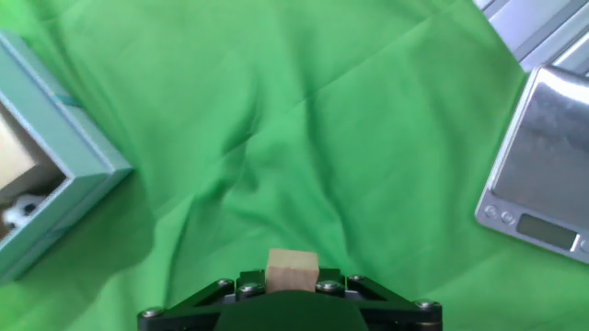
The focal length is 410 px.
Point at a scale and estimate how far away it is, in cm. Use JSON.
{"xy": [532, 206], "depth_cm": 30.5}
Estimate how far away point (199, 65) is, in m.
0.334
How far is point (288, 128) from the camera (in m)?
0.328
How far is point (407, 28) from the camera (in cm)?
31.7
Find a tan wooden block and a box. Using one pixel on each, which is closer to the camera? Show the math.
Tan wooden block: at (293, 265), depth ≈ 14.5 cm
Box: at (38, 102), depth ≈ 30.2 cm
Compare the depths: 14.5 < 30.2
Closer to the camera: tan wooden block
